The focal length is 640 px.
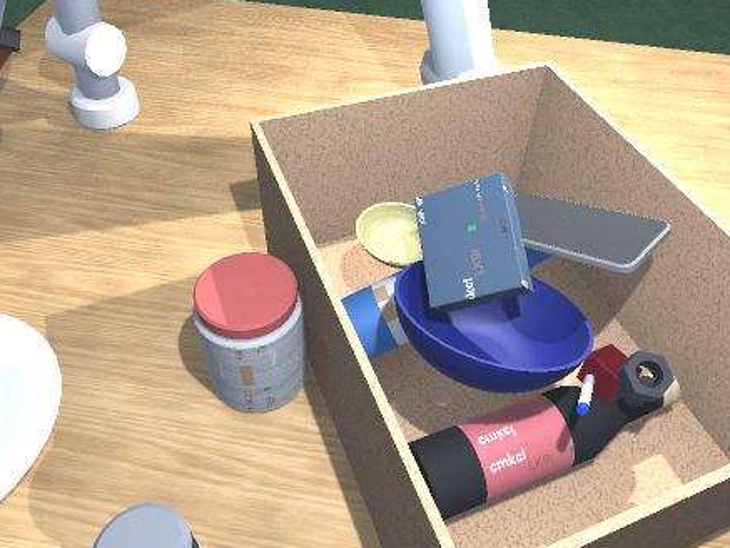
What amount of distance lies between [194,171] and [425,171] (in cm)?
28.2

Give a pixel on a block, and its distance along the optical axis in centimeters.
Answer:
(605, 373), 48.9 centimeters

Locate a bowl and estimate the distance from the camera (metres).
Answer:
(495,336), 0.507 metres

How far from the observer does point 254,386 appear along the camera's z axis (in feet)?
1.684

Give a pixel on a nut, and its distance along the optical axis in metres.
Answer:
[655, 366], 0.470 metres

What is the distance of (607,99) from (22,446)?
0.805 metres

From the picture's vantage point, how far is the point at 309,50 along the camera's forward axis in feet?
3.092

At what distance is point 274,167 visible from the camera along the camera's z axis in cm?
50.0

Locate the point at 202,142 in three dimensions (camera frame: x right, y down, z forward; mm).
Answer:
(-201, -163, 792)

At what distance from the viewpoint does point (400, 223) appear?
0.577 meters

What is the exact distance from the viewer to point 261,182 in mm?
574

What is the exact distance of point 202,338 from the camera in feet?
1.598

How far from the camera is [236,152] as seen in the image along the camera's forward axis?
30.71 inches

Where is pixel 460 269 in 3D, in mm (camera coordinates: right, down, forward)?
(70, -3, 467)

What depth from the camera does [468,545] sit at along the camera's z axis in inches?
18.78
